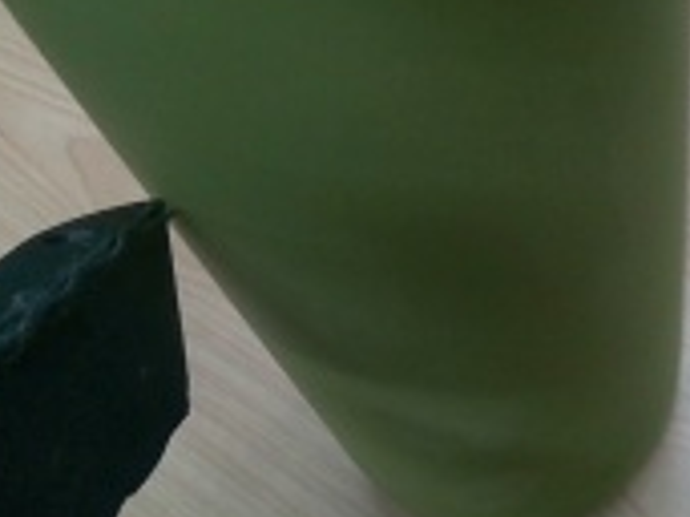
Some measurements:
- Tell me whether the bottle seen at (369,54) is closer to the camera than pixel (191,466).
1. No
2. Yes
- 2
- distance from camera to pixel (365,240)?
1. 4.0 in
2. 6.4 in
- 1
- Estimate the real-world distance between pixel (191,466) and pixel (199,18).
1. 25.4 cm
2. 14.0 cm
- 2
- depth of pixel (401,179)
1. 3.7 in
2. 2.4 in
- 1
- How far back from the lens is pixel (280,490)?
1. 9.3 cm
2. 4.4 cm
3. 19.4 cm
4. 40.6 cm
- 3
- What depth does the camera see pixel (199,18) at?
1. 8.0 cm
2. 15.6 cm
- 1
